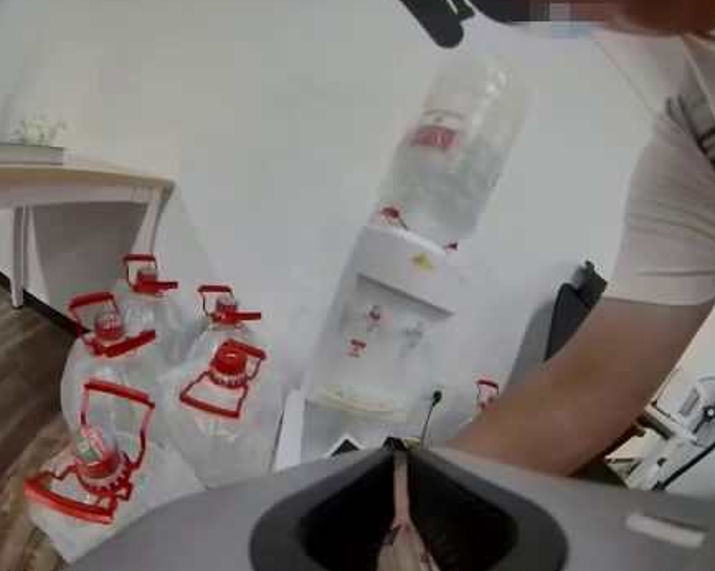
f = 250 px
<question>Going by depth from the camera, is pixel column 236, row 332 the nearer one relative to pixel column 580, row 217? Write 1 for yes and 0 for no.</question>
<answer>1</answer>
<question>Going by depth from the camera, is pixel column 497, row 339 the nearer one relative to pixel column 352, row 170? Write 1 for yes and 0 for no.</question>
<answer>0</answer>
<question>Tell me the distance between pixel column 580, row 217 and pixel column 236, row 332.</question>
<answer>131.3 cm.</answer>
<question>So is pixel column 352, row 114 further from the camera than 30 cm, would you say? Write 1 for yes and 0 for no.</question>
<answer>1</answer>
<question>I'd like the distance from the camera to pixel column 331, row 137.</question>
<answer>73.4 cm.</answer>
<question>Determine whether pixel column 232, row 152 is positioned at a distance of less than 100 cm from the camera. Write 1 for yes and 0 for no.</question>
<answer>1</answer>
